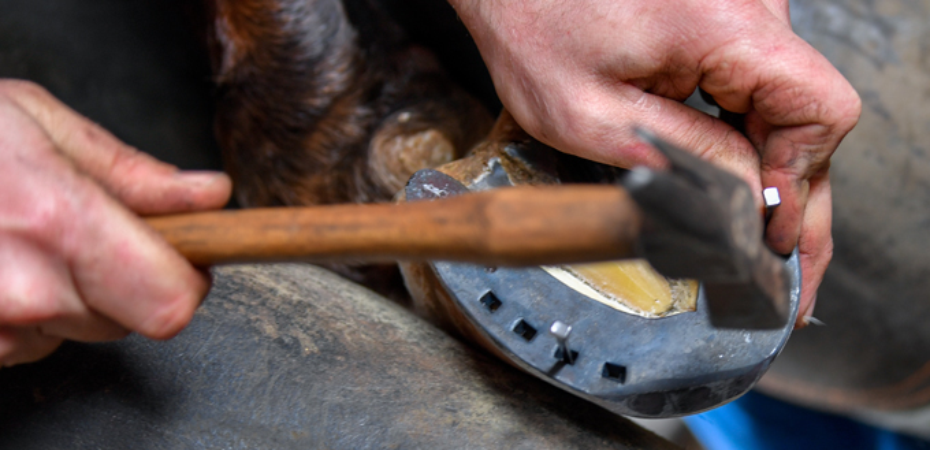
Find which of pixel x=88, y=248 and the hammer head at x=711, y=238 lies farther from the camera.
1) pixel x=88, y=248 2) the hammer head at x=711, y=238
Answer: 1) pixel x=88, y=248
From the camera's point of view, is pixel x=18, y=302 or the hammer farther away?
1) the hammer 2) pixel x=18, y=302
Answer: 2) pixel x=18, y=302
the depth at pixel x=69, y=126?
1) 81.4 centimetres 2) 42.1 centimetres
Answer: 2) 42.1 centimetres
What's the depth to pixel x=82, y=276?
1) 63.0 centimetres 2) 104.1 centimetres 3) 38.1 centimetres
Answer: 3) 38.1 centimetres
